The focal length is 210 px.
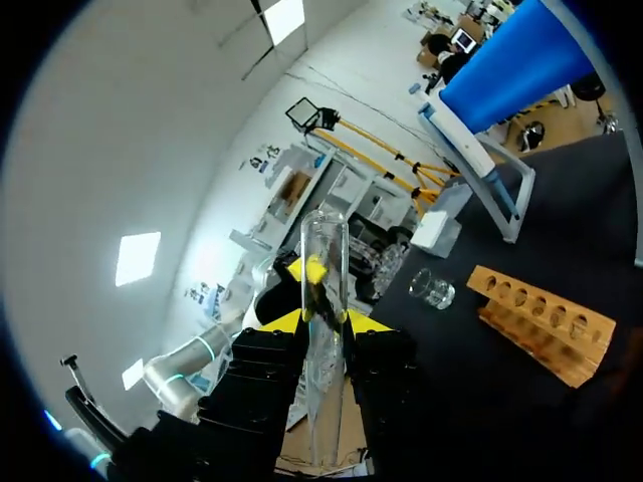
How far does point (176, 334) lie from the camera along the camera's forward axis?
259.6 cm

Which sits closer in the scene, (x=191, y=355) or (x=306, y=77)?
(x=191, y=355)

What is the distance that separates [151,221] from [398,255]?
2369 millimetres

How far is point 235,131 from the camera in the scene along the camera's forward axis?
2.244m

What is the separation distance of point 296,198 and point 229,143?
1.314m

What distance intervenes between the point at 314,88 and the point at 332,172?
3.898 ft

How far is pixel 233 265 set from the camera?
2438 millimetres

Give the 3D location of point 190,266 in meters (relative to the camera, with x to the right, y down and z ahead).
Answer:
(-1.866, 0.443, 2.481)

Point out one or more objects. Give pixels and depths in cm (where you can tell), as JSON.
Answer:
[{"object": "white tip box", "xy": [438, 232], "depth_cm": 46.5}, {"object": "tube", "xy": [325, 261]}, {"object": "rack", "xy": [542, 319]}, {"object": "glass beaker", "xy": [432, 287]}]

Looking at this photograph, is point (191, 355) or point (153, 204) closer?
point (191, 355)

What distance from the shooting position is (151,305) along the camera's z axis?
2142mm

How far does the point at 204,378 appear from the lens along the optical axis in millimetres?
2190

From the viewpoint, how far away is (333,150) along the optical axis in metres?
1.772

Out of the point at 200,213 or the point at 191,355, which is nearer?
the point at 191,355

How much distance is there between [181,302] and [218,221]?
1461 mm

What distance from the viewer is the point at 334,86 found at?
2.225 metres

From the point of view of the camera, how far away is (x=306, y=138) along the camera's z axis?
2.163 meters

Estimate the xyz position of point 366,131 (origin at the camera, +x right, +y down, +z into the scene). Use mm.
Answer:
(476, -1213, 2249)
